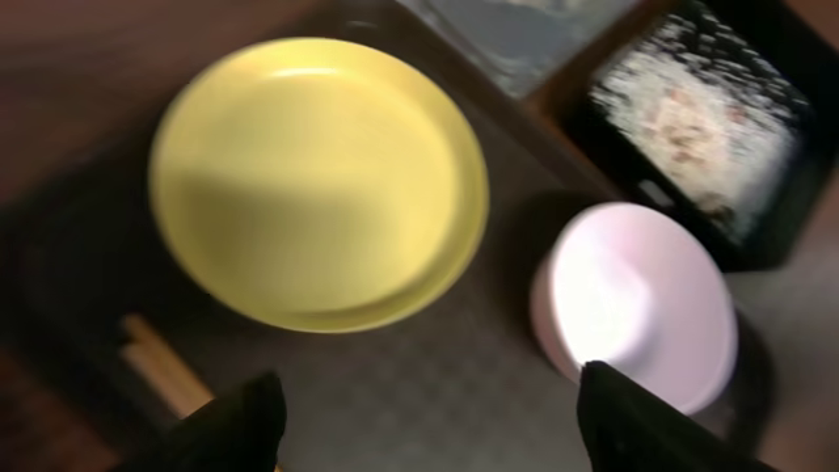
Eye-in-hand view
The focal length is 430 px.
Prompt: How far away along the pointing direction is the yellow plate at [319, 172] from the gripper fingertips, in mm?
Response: Approx. 182 mm.

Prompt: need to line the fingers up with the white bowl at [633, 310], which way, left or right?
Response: Right.

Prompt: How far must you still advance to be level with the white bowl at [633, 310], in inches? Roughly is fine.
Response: Approx. 7 in.

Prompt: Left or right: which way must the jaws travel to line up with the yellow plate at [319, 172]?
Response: Left.

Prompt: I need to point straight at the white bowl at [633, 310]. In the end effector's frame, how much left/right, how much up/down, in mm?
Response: 144 mm right, then 100 mm down.

